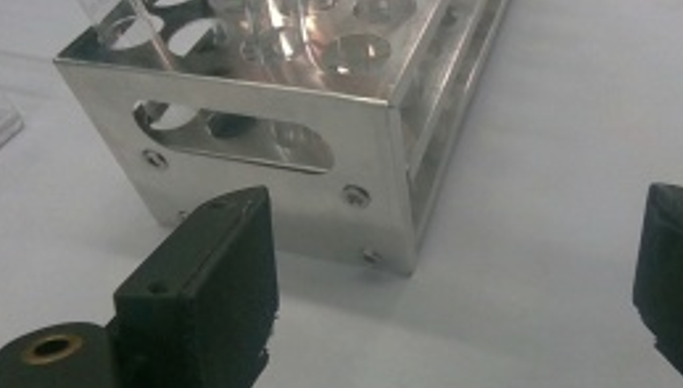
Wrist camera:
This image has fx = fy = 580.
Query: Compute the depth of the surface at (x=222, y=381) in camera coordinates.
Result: 7.6 cm
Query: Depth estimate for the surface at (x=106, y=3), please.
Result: 16.7 cm
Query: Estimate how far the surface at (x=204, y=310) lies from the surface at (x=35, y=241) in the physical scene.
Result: 18.8 cm
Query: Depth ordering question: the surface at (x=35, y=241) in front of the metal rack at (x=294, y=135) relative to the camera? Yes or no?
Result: no
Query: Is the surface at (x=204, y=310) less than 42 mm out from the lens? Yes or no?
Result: no
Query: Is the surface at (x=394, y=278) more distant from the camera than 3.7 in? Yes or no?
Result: yes
